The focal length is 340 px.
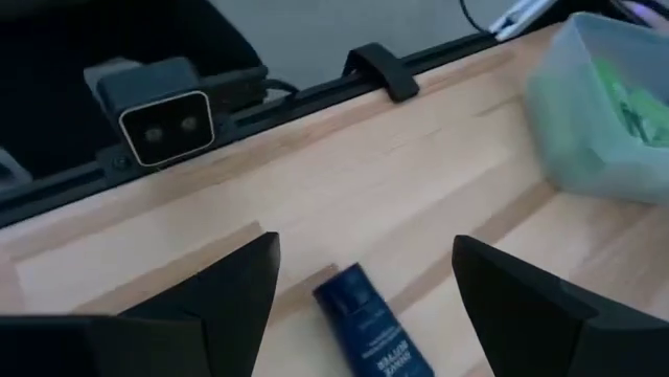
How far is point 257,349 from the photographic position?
0.088 meters

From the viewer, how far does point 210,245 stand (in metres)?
0.190

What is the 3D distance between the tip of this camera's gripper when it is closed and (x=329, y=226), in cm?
10.2

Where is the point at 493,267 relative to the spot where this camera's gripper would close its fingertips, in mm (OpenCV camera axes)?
(28, 0, -26)

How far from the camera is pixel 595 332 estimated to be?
5.5cm

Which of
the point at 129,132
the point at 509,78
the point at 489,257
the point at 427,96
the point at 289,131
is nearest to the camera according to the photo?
the point at 489,257

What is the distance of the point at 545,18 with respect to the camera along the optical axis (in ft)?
1.206

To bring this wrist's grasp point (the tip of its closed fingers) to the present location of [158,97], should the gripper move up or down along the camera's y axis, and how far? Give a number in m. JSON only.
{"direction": "up", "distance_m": 0.063}

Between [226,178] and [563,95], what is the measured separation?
25.0 cm

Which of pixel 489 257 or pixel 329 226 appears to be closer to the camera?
pixel 489 257

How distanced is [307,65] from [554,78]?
0.633 ft

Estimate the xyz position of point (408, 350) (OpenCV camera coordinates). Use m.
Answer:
(0.036, 0.078, 0.165)

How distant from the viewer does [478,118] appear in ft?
0.938

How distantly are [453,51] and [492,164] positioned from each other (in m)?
0.126

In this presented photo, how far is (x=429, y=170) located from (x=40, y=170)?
0.252 m

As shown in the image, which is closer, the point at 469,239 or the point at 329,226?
the point at 469,239

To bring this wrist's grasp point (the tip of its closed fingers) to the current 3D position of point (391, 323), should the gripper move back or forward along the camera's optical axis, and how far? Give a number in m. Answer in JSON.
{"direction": "forward", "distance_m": 0.057}

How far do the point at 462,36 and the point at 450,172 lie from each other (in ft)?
0.549

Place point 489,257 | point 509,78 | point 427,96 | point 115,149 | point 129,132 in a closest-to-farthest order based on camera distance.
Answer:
point 489,257, point 129,132, point 115,149, point 427,96, point 509,78

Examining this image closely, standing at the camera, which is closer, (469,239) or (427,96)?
(469,239)

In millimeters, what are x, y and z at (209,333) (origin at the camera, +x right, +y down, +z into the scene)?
(-23, 26, 62)

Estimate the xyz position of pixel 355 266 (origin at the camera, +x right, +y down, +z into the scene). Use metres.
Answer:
(0.011, 0.038, 0.172)

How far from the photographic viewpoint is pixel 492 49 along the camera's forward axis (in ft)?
1.115

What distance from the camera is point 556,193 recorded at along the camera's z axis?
0.867 feet

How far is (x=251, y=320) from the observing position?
8.2 centimetres

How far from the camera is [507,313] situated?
7.8cm

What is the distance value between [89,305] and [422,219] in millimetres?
192
